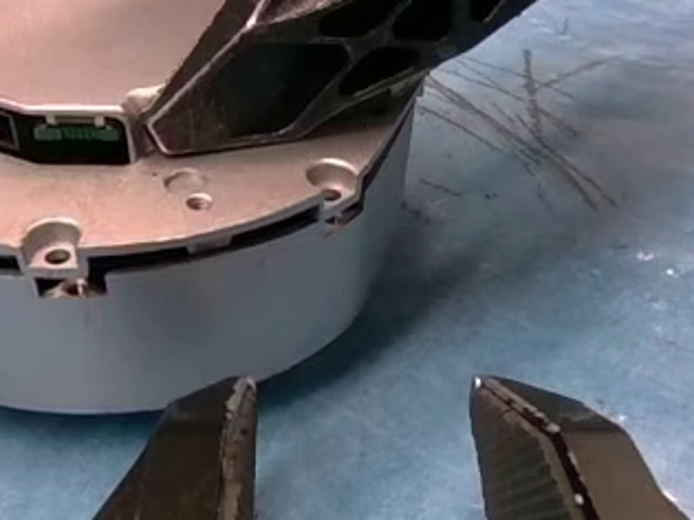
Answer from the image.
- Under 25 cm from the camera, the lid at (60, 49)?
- yes
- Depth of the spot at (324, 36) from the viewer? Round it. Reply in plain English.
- The spot at (324, 36) sits about 10 cm away.
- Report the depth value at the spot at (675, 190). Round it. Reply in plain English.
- 18 cm.
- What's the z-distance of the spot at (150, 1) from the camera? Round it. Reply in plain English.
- That's 12 cm.
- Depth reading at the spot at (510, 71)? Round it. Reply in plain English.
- It's 23 cm away.
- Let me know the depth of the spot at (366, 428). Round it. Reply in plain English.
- That's 12 cm.
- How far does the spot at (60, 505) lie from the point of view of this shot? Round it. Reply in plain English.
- About 11 cm.
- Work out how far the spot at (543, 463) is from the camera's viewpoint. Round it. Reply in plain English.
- The camera is 8 cm from the spot at (543, 463).
